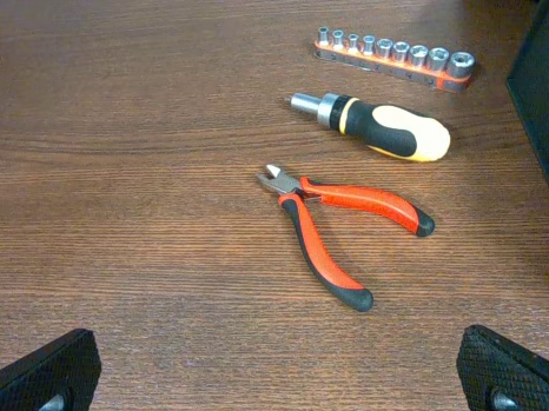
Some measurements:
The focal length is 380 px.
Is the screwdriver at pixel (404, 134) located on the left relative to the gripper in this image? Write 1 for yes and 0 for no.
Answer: 0
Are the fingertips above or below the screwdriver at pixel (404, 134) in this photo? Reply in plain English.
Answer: In the photo, the fingertips are below the screwdriver at pixel (404, 134).
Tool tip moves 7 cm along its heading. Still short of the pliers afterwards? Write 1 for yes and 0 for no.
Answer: 1
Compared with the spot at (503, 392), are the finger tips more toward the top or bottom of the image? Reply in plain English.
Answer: The finger tips are closer to the top edge than the spot at (503, 392).
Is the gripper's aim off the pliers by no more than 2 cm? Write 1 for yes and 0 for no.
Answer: 0
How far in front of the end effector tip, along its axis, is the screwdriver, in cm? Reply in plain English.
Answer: Estimated 15.4 cm.
